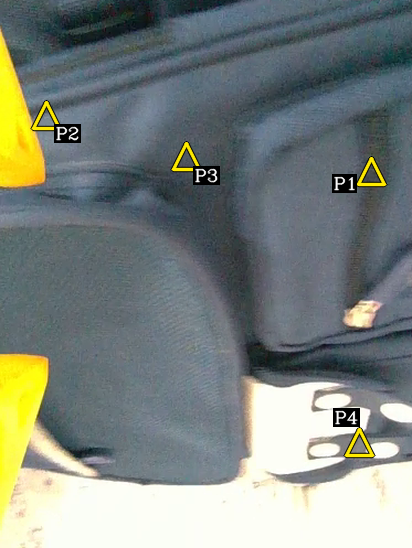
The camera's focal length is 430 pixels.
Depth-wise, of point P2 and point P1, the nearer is point P2.
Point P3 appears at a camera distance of 14.9 cm.
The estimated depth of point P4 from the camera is 26.2 cm.
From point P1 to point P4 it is 17.5 cm.
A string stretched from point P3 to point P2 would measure 4.8 cm.
